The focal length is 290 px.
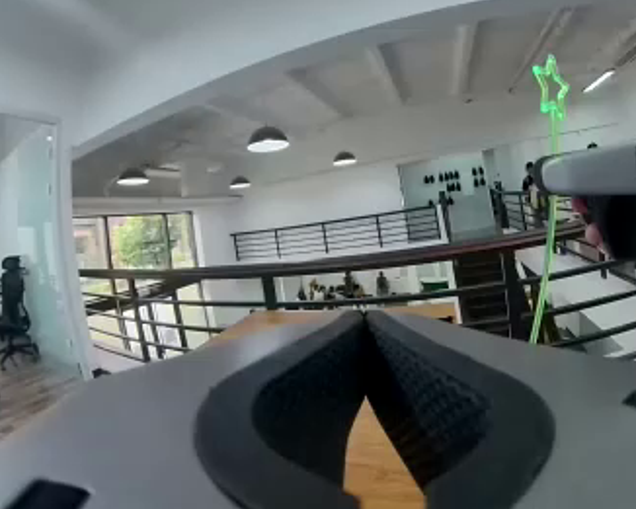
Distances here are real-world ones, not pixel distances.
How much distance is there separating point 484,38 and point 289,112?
4.08m

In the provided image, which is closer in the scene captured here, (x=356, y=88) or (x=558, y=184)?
(x=558, y=184)

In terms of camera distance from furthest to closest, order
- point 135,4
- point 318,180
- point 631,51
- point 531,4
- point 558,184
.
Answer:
point 318,180, point 631,51, point 135,4, point 531,4, point 558,184

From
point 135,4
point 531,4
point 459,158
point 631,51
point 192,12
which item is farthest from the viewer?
point 459,158

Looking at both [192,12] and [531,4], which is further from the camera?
[192,12]

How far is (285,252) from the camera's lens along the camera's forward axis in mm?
8366

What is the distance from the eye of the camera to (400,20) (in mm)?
1096

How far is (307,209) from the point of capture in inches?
307.73

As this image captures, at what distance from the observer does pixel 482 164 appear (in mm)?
6173

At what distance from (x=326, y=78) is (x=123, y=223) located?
5.22 meters

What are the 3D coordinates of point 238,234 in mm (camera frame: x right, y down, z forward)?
(-2310, -518, 8704)

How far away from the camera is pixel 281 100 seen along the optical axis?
16.611 ft

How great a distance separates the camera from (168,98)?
5.731 ft

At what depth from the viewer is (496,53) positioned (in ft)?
12.21

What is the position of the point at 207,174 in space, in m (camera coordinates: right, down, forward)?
(-2.411, -1.621, 6.107)

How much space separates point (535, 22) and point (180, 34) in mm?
4734

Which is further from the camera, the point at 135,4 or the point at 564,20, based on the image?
the point at 564,20

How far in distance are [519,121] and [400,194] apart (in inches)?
135.11

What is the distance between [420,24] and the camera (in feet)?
3.69

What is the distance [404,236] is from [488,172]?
2643mm

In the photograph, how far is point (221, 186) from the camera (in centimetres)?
671.1

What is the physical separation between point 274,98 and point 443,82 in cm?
363.4

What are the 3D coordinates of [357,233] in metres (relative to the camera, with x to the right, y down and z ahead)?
(1.018, -0.531, 7.575)
